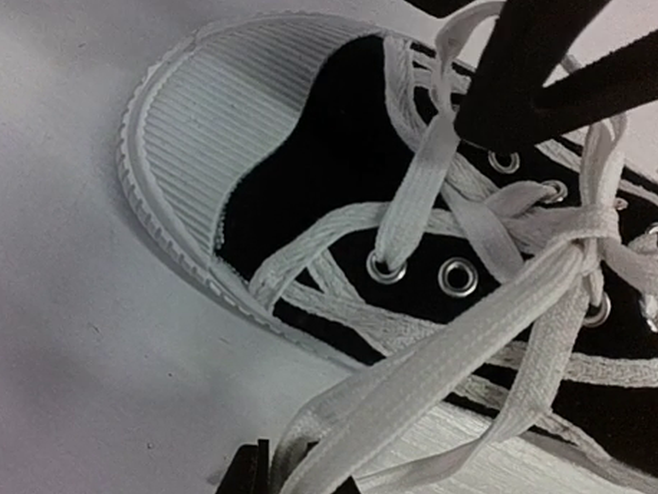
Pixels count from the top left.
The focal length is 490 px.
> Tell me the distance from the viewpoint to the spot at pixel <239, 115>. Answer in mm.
121
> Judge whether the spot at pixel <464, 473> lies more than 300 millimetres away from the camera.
no
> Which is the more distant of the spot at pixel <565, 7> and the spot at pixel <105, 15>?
spot at pixel <105, 15>
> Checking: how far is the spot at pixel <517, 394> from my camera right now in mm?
93
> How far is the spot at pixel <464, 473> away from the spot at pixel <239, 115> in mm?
132
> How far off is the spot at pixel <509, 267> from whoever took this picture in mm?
97
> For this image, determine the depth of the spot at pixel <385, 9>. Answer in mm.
172
